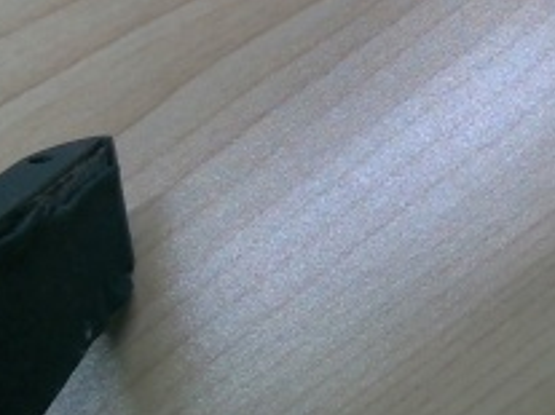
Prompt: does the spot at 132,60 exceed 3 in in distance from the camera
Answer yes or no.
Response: yes

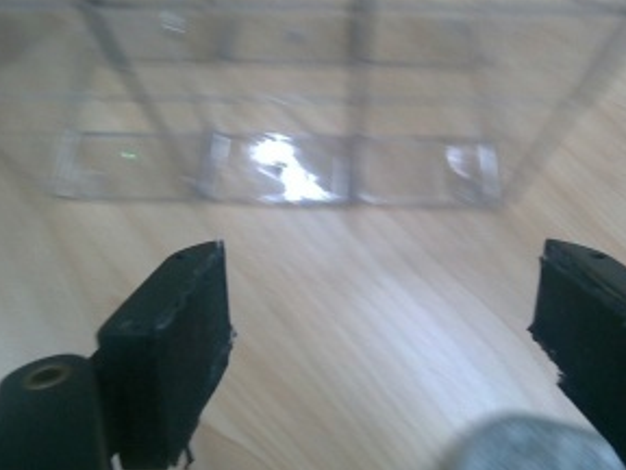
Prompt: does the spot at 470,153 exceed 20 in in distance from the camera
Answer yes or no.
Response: no

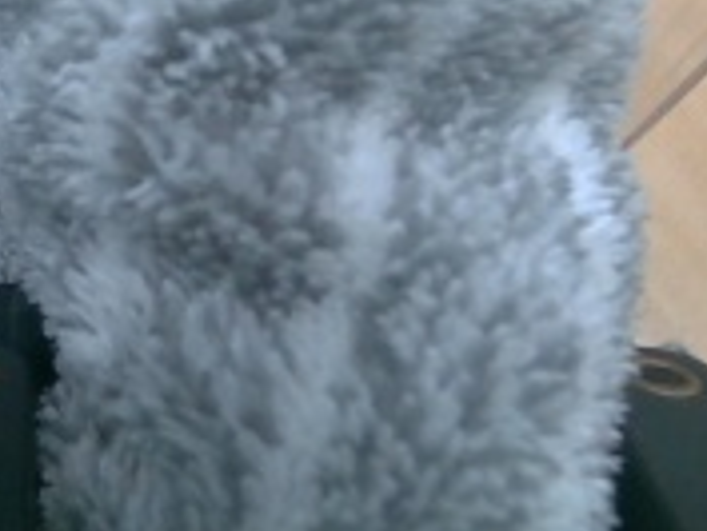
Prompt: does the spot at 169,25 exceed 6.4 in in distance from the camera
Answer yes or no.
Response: no

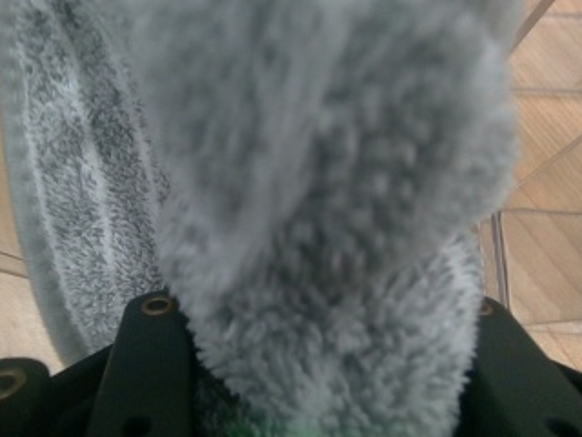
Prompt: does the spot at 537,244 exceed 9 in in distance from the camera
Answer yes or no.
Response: no

